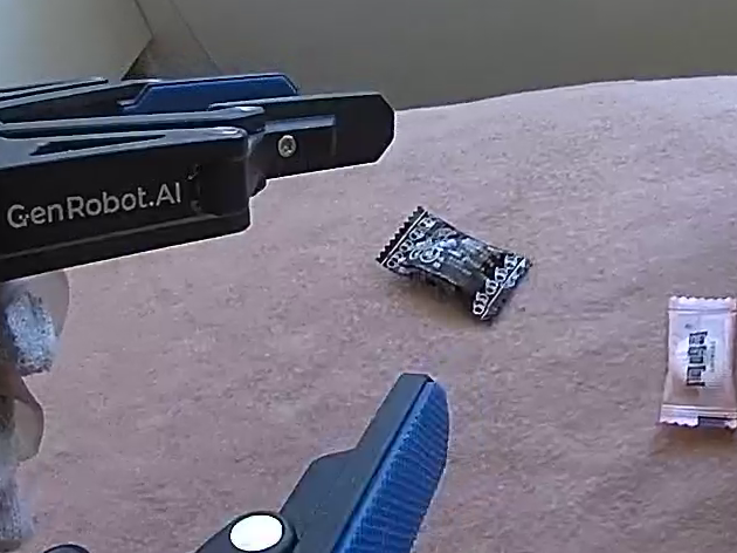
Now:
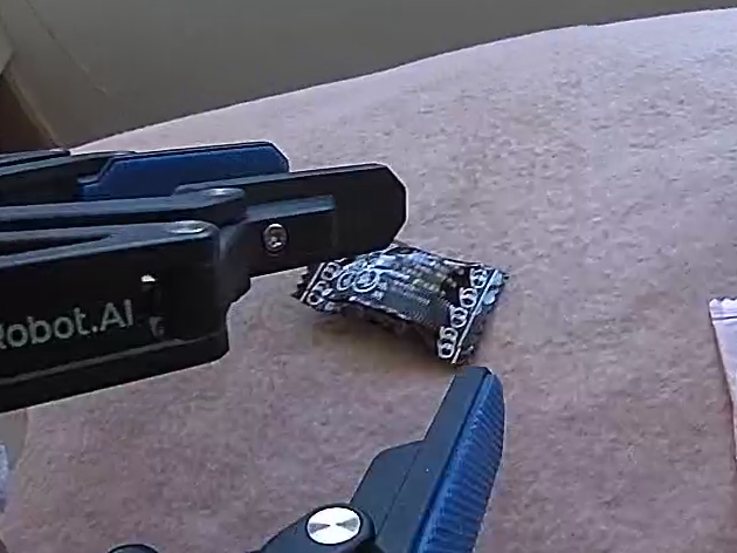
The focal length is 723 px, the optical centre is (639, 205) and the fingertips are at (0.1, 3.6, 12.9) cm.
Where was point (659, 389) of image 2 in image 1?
[620, 353]
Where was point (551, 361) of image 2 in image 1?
[549, 324]
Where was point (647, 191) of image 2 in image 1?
[644, 214]
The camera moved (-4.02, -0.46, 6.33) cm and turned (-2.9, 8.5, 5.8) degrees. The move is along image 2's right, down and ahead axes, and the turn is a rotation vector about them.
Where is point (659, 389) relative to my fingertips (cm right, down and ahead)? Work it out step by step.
Same point in image 1: (620, 353)
Lens distortion: small
Without the rotation = (620, 353) rotated by (2.9, -8.5, -5.8) degrees = (526, 324)
Disparity in x = 526 − 659 = -133 px
Pixels from centre = 526 − 639 = -113 px
Depth = (focal length × move right − pixels from centre × move ahead) ÷ disparity = (723 × (-4.02) − (-113) × 6.33) ÷ (-133) = (-2906.46 − (-715.29)) ÷ (-133) = -2191.17 ÷ (-133) = 16.5 cm
Right of the camera = (x − centre x) × depth ÷ focal length = (659 − 639) × 16.5 ÷ 723 = 0.5 cm
Down from the camera = (y − centre y) × depth ÷ focal length = (389 − 205) × 16.5 ÷ 723 = 4.2 cm
From the fingertips = (right, down, depth) − fingertips = (0.5, 4.2, 16.5) − (0.1, 3.6, 12.9) = (0.4, 0.6, 3.6) cm
Between the fingers? no
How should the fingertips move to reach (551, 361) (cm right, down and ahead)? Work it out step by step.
Same point in image 1: (549, 324)
Lens distortion: small
Without the rotation = (549, 324) rotated by (2.9, -8.5, -5.8) degrees = (450, 304)
Disparity in x = 450 − 551 = -101 px
Pixels from centre = 450 − 639 = -189 px
Depth = (focal length × move right − pixels from centre × move ahead) ÷ disparity = (723 × (-4.02) − (-189) × 6.33) ÷ (-101) = (-2906.46 − (-1196.37)) ÷ (-101) = -1710.09 ÷ (-101) = 16.9 cm
Right of the camera = (x − centre x) × depth ÷ focal length = (551 − 639) × 16.9 ÷ 723 = -2.1 cm
Down from the camera = (y − centre y) × depth ÷ focal length = (361 − 205) × 16.9 ÷ 723 = 3.6 cm
From the fingertips = (right, down, depth) − fingertips = (-2.1, 3.6, 16.9) − (0.1, 3.6, 12.9) = (-2.2, 0.0, 4.0) cm
Between the fingers? no
